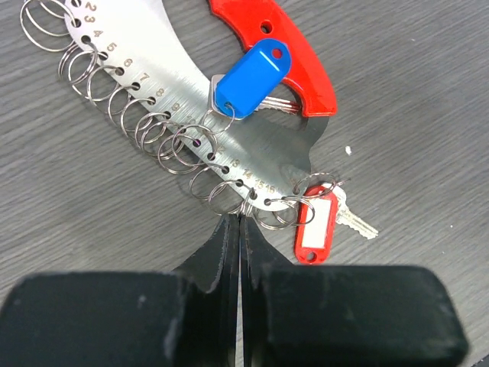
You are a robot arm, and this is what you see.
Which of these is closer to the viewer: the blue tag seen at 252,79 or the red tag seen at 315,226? The blue tag sits closer.
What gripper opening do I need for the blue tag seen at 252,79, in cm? I'd say 2.2 cm.
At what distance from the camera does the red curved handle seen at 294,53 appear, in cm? It's 16.0 cm away.
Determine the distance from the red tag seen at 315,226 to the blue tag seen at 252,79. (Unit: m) My estimate is 0.091 m.
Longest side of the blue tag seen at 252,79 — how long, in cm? About 4.9 cm, I think.
